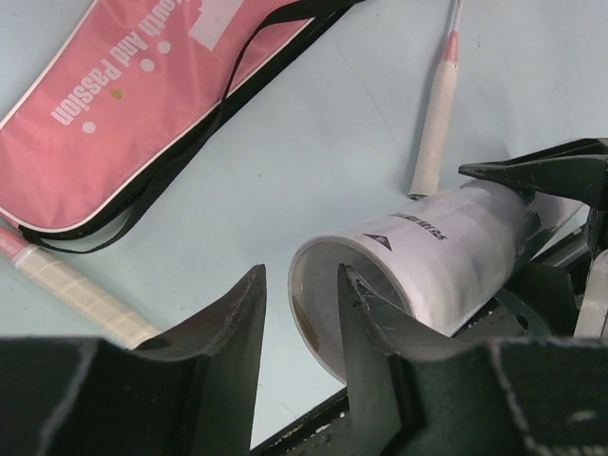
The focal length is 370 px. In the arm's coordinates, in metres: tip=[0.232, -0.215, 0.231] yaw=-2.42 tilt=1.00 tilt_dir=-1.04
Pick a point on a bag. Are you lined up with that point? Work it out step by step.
Bag: pixel (150, 75)
Going straight down, the gripper lands at: (291, 273)
Error right in the picture ≈ -0.087 m
Error up in the picture ≈ 0.178 m
Picture right, in the arm's axes = (cos(yaw), sin(yaw)) = (cos(-2.42), sin(-2.42)) = (-0.751, -0.661)
Picture up, in the arm's axes = (-sin(yaw), cos(yaw)) = (0.661, -0.751)
Move = error right × picture right + error up × picture up = -0.087 × (-0.751, -0.661) + 0.178 × (0.661, -0.751) = (0.183, -0.076) m
Goal = tip + move = (0.232, -0.215) + (0.183, -0.076) = (0.415, -0.291) m
Length of the move = √(0.183² + (-0.076)²) = 0.198 m
Lined up (within 0.02 m)? 0.198 ≥ 0.02, so no
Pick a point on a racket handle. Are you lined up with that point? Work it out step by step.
Racket handle: pixel (60, 279)
Going straight down, the gripper lands at: (291, 273)
Error right in the picture ≈ -0.151 m
Error up in the picture ≈ -0.007 m
Picture right, in the arm's axes = (cos(yaw), sin(yaw)) = (cos(-2.42), sin(-2.42)) = (-0.751, -0.661)
Picture up, in the arm's axes = (-sin(yaw), cos(yaw)) = (0.661, -0.751)
Move = error right × picture right + error up × picture up = -0.151 × (-0.751, -0.661) + (-0.007) × (0.661, -0.751) = (0.109, 0.105) m
Goal = tip + move = (0.232, -0.215) + (0.109, 0.105) = (0.341, -0.110) m
Length of the move = √(0.109² + 0.105²) = 0.151 m
Lined up (within 0.02 m)? 0.151 ≥ 0.02, so no
